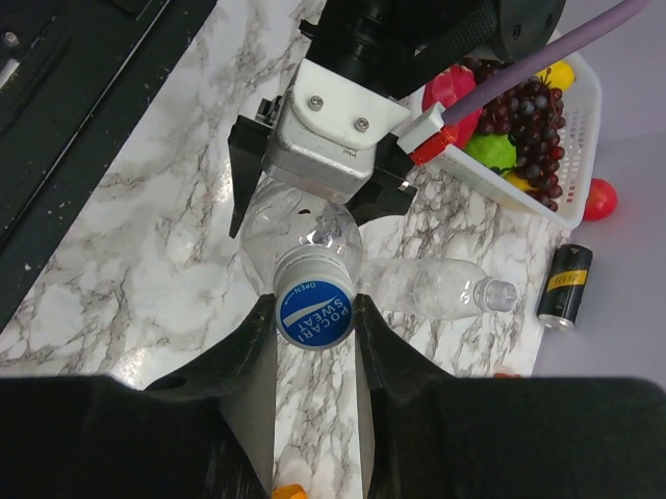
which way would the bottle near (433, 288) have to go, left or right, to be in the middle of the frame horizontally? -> left
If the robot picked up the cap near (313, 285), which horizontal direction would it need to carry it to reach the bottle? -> right
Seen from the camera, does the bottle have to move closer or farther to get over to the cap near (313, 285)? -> closer
